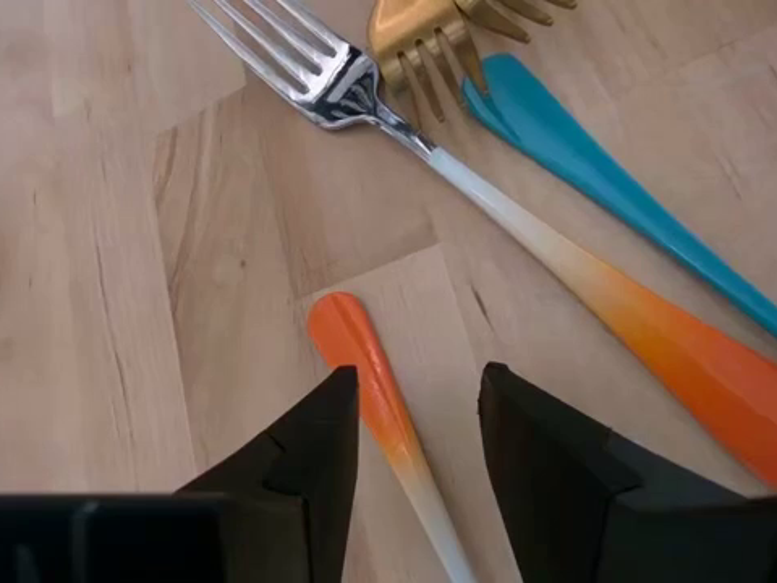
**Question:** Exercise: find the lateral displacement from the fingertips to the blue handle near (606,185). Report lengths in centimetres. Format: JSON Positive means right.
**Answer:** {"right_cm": 4.4}

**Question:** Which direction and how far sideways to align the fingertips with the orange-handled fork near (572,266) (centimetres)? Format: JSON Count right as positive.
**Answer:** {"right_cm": 3.6}

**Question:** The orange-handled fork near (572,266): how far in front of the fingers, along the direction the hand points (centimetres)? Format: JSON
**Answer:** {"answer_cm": 2.3}

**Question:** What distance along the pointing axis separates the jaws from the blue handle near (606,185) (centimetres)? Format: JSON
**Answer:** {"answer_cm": 3.0}

